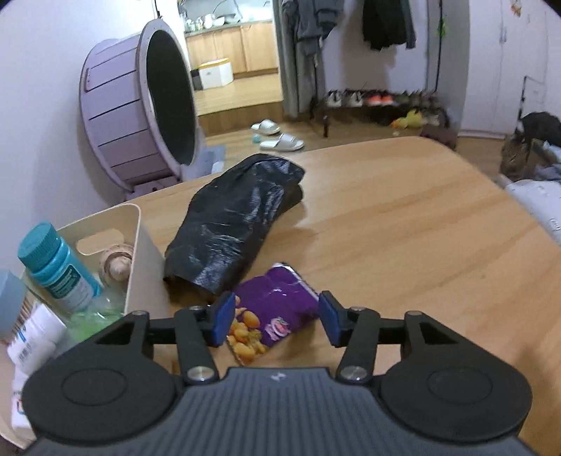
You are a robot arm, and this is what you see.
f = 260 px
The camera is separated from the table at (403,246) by 22 cm.
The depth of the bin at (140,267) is 15 cm.
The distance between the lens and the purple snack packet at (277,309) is 17 cm.
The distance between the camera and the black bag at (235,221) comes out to 21 cm.
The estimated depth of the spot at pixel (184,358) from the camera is 7 cm.
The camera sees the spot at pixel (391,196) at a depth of 27 cm.
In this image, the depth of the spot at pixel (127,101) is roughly 69 cm.
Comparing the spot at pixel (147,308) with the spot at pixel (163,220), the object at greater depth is the spot at pixel (163,220).
